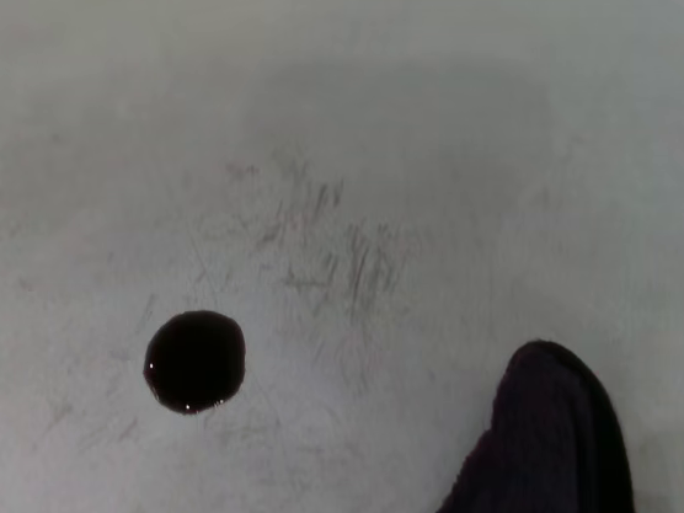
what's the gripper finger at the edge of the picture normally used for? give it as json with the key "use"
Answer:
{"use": "gripping and holding things"}
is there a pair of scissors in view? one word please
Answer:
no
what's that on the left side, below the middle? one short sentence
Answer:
it's a round black spot with a few tiny glints, maybe a hole or some dark liquid.
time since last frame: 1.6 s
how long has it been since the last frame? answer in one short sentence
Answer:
it's been 1.6 s since the last frame.
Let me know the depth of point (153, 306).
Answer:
23.5 centimeters
